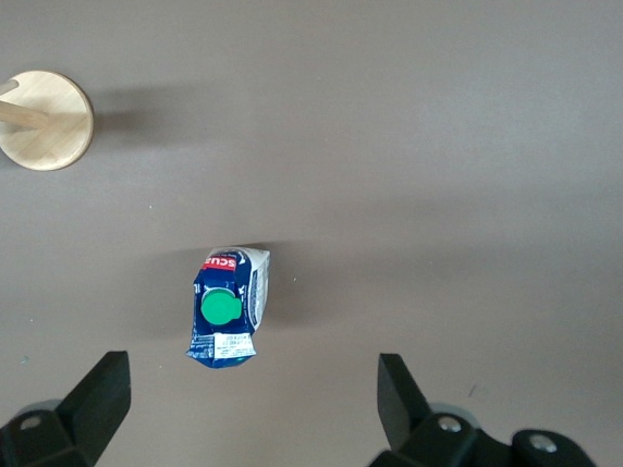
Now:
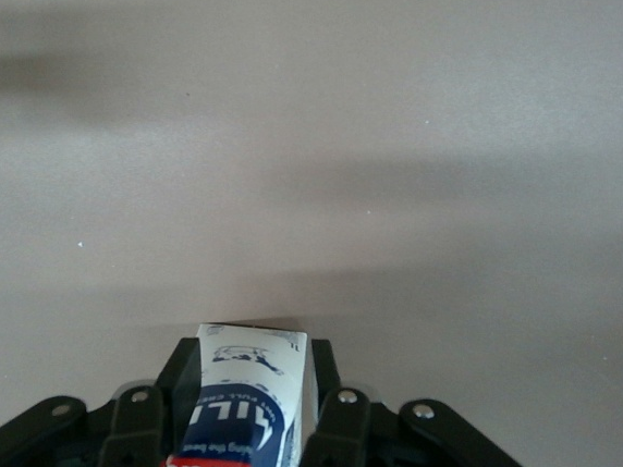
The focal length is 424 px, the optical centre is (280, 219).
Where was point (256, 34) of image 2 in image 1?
[238, 98]
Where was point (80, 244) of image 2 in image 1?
[150, 206]
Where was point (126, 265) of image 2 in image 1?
[174, 217]
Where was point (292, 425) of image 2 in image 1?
[256, 272]
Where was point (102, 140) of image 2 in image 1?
[162, 153]
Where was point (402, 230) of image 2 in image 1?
[317, 195]
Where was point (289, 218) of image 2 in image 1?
[258, 190]
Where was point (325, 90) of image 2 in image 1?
[273, 125]
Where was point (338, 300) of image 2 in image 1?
[285, 233]
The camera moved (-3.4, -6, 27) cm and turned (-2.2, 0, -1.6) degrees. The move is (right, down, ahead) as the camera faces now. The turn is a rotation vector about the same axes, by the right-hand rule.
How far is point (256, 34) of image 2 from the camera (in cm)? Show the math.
In image 1: (238, 98)
Lens distortion: small
Without the rotation = (238, 98) rotated by (2.2, 0, 1.6) degrees = (241, 79)
Shift in y = 79 - 34 = 45 px
Pixels from centre = 79 - 219 = -140 px
Depth = (focal length * move down - pixels from centre * move ahead) / shift = (424 * (-6) - (-140) * 27) / 45 = (-2544 - (-3780)) / 45 = 1236 / 45 = 27.5 cm
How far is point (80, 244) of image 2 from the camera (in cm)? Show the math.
In image 1: (150, 206)
Lens distortion: small
Without the rotation = (150, 206) rotated by (2.2, 0, 1.6) degrees = (150, 186)
Shift in x = 150 - 80 = 70 px
Pixels from centre = 150 - 280 = -130 px
Depth = (focal length * move right - pixels from centre * move ahead) / shift = (424 * (-3.4) - (-130) * 27) / 70 = (-1441.6 - (-3510)) / 70 = 2068.4 / 70 = 29.5 cm
